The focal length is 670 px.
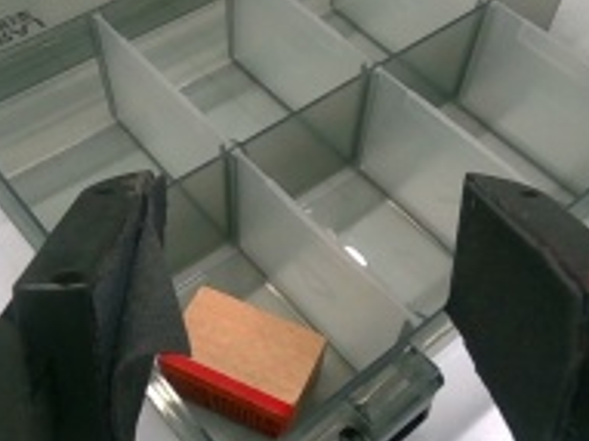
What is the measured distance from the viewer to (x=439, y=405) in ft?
0.570

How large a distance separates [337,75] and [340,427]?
0.348ft

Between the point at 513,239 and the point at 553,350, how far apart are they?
0.046 feet

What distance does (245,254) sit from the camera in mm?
193

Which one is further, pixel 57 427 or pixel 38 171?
pixel 38 171

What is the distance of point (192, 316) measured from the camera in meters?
0.165

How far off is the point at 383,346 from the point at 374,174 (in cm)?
7.1

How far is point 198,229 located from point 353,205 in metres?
0.053

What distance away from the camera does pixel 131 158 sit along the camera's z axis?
214 mm

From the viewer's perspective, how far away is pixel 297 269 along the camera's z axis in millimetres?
170

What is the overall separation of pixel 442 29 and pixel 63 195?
123 mm

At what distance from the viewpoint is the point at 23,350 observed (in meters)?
0.072

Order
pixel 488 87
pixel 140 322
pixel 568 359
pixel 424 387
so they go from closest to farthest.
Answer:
pixel 568 359 → pixel 140 322 → pixel 424 387 → pixel 488 87

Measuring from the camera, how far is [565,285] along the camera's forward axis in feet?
0.207

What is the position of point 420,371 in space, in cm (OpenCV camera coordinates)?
(2.7, 3.2, 14.2)

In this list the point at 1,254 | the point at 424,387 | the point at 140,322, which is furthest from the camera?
the point at 1,254

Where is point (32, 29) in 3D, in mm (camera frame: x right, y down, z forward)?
(-85, -61, 218)

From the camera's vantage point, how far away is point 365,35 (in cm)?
25.6

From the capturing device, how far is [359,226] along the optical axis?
0.205m

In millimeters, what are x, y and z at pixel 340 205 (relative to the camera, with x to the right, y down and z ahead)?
(14, -4, 209)

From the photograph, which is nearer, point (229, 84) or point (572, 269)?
point (572, 269)

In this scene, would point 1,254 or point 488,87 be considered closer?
point 1,254

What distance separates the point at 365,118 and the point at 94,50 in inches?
3.23
